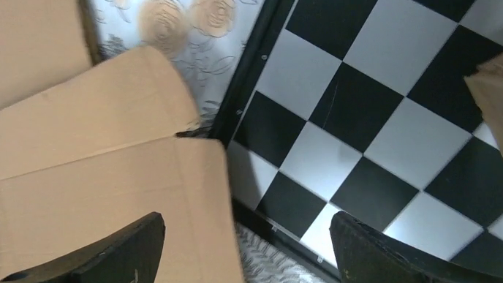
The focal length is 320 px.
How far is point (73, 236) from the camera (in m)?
0.299
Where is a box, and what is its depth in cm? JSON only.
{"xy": [12, 50], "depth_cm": 26.3}
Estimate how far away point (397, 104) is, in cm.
15.6
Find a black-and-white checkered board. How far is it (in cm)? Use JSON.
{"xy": [362, 140], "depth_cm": 16.9}
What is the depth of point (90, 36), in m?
0.231
